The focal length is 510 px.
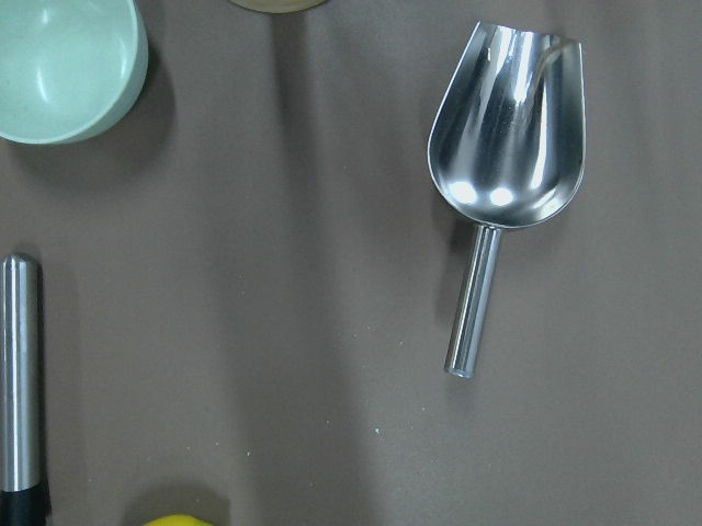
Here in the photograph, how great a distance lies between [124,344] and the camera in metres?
0.381

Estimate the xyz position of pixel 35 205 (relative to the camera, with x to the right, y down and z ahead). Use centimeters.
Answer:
(-24.1, -4.3, 38.5)

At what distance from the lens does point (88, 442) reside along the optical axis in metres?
0.385

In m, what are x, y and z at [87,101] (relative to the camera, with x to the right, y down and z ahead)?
(-0.195, -0.118, 0.373)

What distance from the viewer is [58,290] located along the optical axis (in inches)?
15.15

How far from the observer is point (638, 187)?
347 mm

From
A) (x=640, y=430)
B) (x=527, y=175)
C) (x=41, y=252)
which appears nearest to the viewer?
(x=527, y=175)

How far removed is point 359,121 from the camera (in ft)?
1.190

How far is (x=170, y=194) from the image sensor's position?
376 millimetres

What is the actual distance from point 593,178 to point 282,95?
0.743 ft

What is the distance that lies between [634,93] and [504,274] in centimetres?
15.2

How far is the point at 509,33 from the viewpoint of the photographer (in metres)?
0.337

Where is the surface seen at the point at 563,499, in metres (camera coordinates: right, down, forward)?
(0.148, 0.167, 0.354)

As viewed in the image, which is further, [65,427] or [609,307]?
[65,427]

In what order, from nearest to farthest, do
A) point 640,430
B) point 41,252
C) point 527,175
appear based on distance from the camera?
point 527,175 < point 640,430 < point 41,252

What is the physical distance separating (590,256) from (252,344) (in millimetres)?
247

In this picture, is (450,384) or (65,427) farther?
(65,427)

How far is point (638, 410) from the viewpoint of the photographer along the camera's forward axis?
13.74 inches

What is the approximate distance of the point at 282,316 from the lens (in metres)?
0.370

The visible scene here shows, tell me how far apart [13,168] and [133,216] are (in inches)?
4.04

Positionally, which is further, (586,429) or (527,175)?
(586,429)

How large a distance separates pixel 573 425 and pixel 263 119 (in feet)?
1.012

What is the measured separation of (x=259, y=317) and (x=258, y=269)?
0.035 metres
